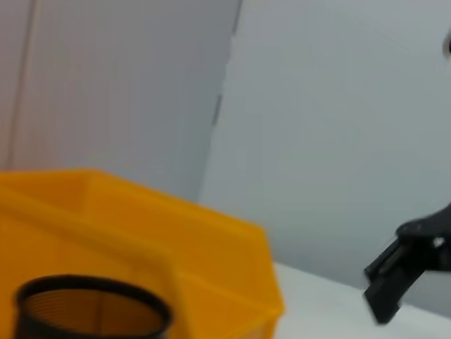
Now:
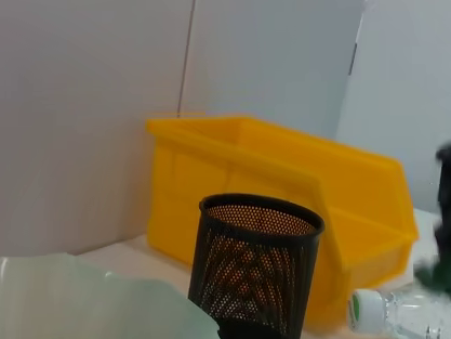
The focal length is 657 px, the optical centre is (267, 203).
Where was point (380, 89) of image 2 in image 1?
[245, 141]
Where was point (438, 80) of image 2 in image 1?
[304, 134]
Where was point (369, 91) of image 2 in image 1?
[234, 142]
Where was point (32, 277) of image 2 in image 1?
out of view
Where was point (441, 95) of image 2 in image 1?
[307, 150]
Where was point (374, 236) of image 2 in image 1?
[237, 310]
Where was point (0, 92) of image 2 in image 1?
out of view
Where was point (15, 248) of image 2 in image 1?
out of view
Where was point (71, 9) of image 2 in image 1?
out of view
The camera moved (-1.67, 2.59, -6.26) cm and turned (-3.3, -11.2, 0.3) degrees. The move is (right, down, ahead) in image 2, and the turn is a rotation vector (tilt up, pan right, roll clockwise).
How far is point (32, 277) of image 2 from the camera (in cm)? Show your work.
Same point in image 1: out of view, so can't triangulate
Depth ≈ 41.4 cm
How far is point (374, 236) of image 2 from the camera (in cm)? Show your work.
Same point in image 1: (237, 310)
Lens distortion: small
Corrected for the turn = (237, 310) rotated by (3.3, 11.2, -0.3) degrees = (366, 272)
Parallax in y = 272 - 236 = 36 px
Pixels from centre = 272 - 203 = 69 px
Depth = (focal length × move down - pixels from centre × move ahead) / parallax = (657 × 2.59 - 69 × (-6.26)) / 36 = (1701.63 - (-431.94)) / 36 = 2133.57 / 36 = 59.3 cm
